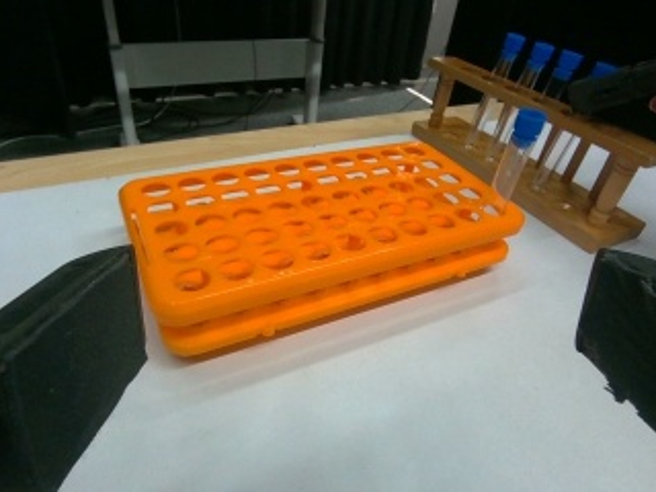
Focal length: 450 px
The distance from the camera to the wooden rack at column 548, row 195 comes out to 0.401m.
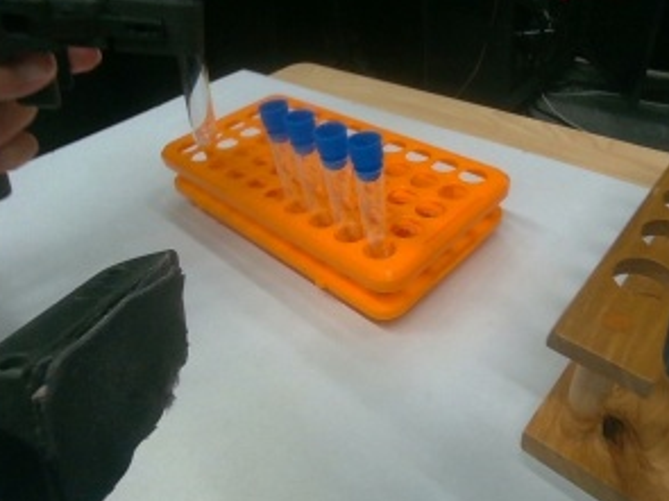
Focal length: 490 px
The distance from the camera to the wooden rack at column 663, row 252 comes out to 0.184m.
